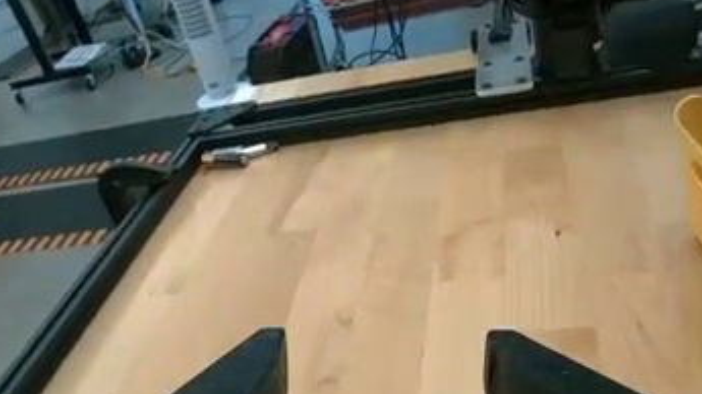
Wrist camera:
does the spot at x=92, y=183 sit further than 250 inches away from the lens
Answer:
no
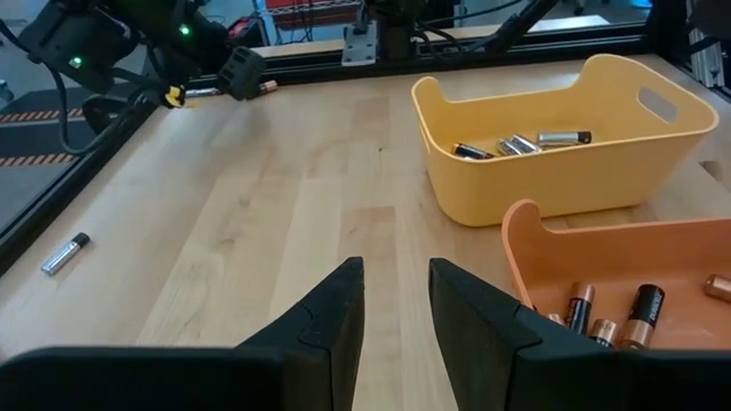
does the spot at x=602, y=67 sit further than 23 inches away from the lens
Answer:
no
